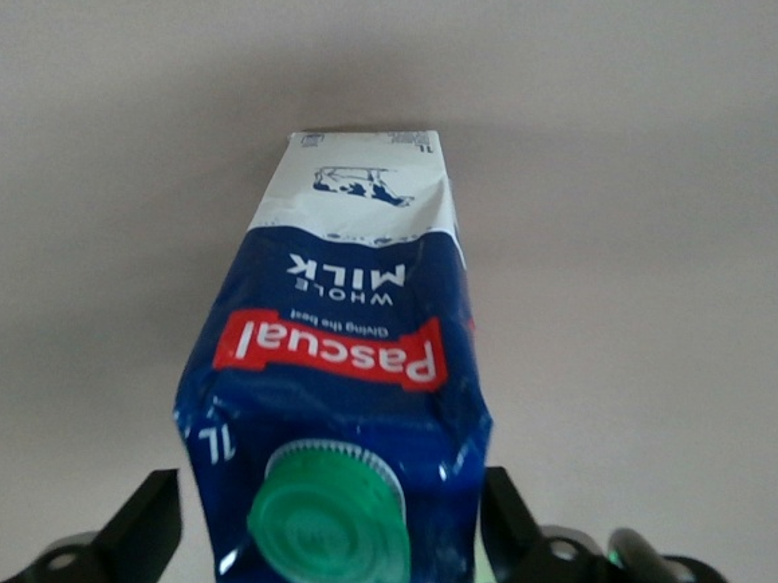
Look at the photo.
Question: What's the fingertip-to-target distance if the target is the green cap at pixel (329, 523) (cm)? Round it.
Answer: 6

